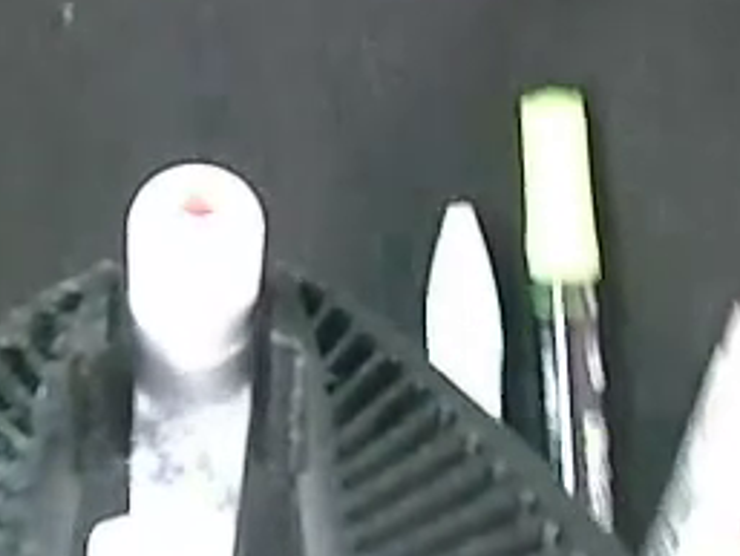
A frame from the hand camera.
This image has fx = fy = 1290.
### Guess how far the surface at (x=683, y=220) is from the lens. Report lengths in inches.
7.8 in

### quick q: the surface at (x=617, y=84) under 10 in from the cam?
Yep

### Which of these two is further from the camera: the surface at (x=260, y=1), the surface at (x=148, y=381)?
The surface at (x=260, y=1)

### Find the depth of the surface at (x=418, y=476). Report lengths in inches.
4.2 in

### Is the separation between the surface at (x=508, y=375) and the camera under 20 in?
Yep

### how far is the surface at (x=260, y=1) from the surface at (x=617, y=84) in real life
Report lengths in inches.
2.2 in

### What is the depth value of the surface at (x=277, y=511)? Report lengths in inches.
8.1 in

